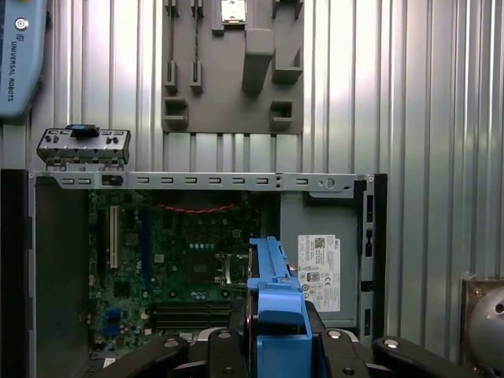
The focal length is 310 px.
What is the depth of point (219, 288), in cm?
44.6
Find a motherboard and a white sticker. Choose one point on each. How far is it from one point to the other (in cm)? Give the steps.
Motherboard: at (168, 259), depth ~ 44.2 cm
White sticker: at (319, 268), depth ~ 31.0 cm
Offset in the image plane ~ 18.6 cm
Depth offset = 44.2 - 31.0 = 13.2 cm
Total distance = sqrt(offset in the image plane**2 + depth offset**2) = sqrt(18.6**2 + 13.2**2) = 22.8 cm
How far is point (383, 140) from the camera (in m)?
0.475
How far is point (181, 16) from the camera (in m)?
0.450
